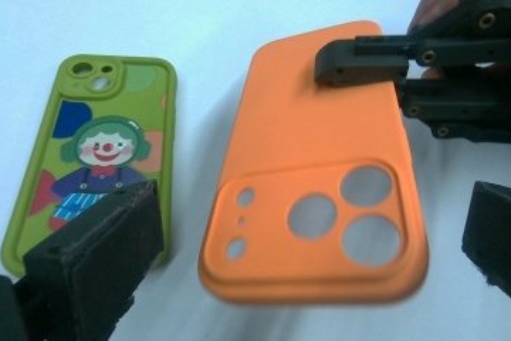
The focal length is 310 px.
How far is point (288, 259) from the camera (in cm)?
9.9
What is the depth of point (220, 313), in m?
0.160
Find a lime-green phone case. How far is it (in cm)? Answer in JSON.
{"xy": [102, 149], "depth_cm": 18.2}
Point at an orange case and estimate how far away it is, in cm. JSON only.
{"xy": [317, 131], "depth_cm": 12.6}
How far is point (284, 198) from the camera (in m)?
0.114
